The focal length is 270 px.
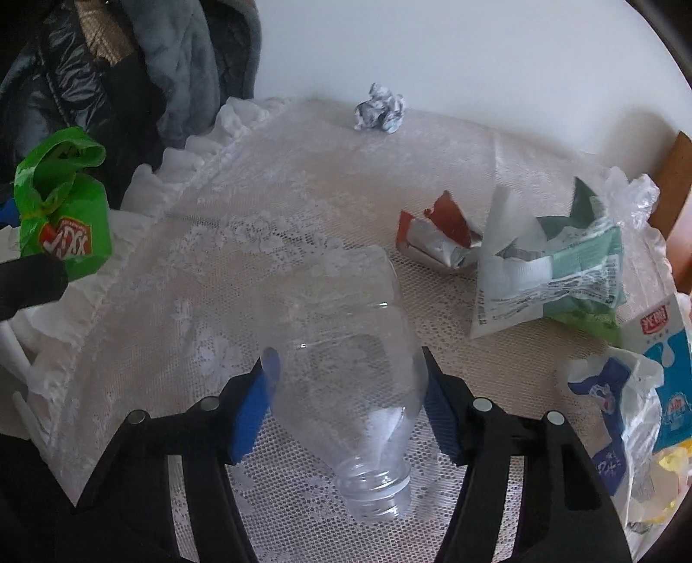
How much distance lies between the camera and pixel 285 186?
21.6 centimetres

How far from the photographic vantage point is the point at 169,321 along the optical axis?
0.501 feet

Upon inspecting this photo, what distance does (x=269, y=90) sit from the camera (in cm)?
35.3

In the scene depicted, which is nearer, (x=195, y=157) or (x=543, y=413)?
(x=543, y=413)

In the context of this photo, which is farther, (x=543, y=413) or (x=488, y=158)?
(x=488, y=158)

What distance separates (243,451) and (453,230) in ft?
0.478

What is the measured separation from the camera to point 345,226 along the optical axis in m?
0.188

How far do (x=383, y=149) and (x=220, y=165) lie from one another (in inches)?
6.88

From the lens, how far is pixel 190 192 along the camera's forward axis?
0.223 meters

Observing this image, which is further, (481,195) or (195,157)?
(195,157)

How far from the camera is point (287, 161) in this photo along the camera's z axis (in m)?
0.239

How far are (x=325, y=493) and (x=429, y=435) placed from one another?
6.1cm

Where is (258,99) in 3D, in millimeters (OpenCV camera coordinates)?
(-150, -318, 360)

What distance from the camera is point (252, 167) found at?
237 mm

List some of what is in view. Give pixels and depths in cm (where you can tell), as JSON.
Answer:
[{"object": "crumpled paper ball", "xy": [381, 108], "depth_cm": 24.8}, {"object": "lace cloth", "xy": [216, 260]}, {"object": "milk carton", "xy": [666, 359]}, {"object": "clear plastic bottle", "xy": [346, 368]}]

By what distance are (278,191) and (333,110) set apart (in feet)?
0.652

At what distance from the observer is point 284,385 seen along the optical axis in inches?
4.06

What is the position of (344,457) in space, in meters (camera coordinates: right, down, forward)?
(-0.001, 0.069, 0.091)
